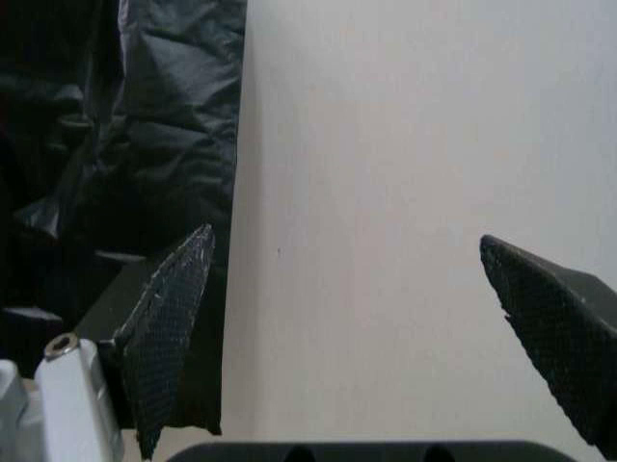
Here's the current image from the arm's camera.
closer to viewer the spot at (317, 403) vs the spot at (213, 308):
spot at (213, 308)
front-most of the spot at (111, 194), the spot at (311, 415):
spot at (111, 194)
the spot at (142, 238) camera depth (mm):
331
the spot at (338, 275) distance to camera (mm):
417
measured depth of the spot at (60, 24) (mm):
313
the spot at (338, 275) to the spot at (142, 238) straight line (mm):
237
